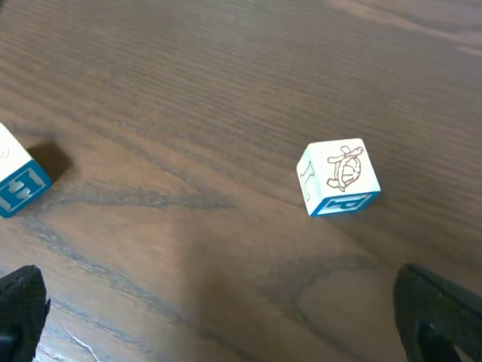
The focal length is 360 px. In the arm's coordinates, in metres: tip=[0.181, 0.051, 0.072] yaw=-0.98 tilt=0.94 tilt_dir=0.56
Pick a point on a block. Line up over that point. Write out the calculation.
Block: at (0, 173)
Going straight down, the gripper lands at: (206, 323)
Gap right in the image ≈ -0.099 m
Gap up in the image ≈ 0.061 m
Image right, in the arm's axes = (cos(yaw), sin(yaw)) = (cos(-0.98), sin(-0.98)) = (0.557, -0.830)
Image up, in the arm's axes = (-sin(yaw), cos(yaw)) = (0.830, 0.557)
Move = gap right · image right + gap up · image up = -0.099 · (0.557, -0.830) + 0.061 · (0.830, 0.557) = (-0.005, 0.116) m
Goal = tip + move = (0.181, 0.051) + (-0.005, 0.116) = (0.176, 0.167) m
Distance to move = √((-0.005)² + 0.116²) = 0.116 m
Lined up to begin with (within 0.02 m)? 0.116 ≥ 0.02, so no
